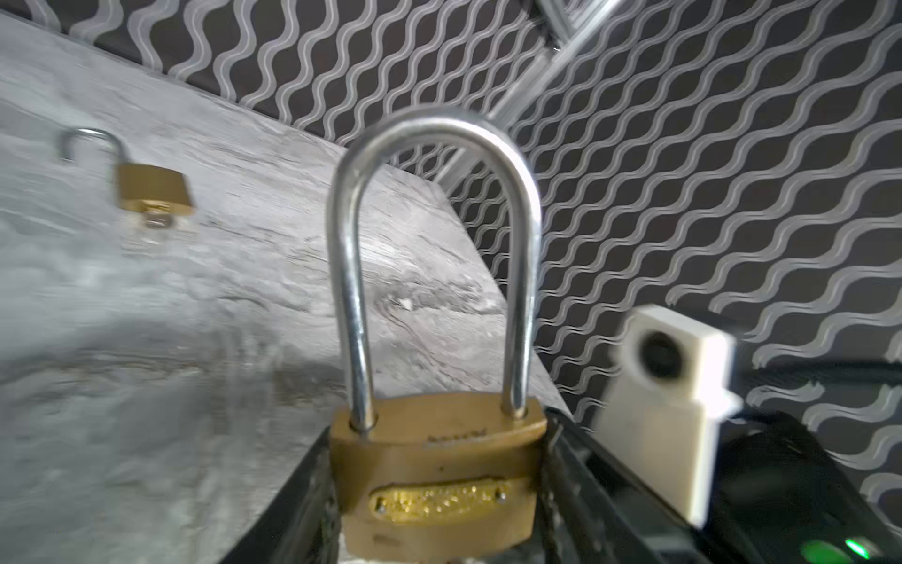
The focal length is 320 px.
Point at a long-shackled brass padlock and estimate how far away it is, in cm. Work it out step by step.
Pixel: (437, 465)
Endpoints: (340, 335), (533, 332)
Span in the image = sqrt((533 - 340)^2 + (335 - 332)^2) = 193 px
Actual span ≈ 4.6 cm
Distance = focal length * actual span / span in the image = 320 * 4.6 / 193 = 7.6 cm
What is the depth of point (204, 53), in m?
0.410
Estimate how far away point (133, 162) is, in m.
0.273
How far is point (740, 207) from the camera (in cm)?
48.1
